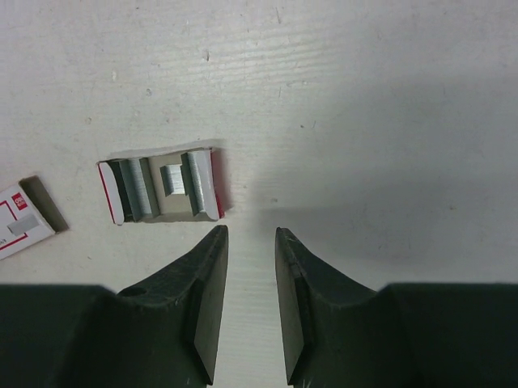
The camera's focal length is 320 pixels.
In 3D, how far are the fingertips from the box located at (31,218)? 0.147 metres
